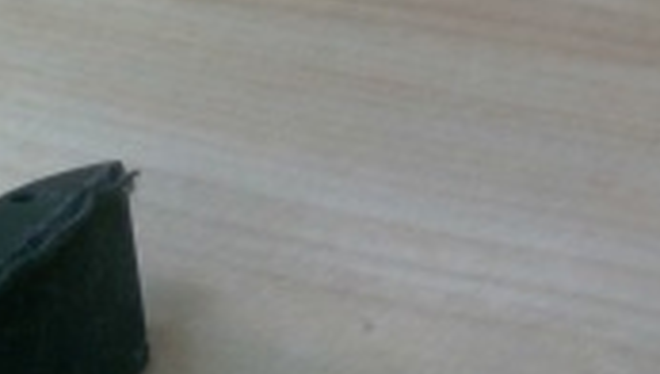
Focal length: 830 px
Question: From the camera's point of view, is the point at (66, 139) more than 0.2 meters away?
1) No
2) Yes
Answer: 1)

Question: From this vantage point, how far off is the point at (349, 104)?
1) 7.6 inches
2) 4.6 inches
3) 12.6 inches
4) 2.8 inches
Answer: 2)

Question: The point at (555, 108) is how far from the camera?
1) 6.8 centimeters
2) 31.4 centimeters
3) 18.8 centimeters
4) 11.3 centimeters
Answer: 4)

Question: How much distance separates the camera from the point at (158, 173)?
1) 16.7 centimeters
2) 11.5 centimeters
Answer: 2)

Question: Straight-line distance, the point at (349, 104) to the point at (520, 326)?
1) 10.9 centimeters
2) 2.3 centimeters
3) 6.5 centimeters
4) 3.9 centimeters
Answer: 4)

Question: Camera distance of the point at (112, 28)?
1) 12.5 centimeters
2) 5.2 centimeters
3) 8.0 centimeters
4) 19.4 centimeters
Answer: 1)

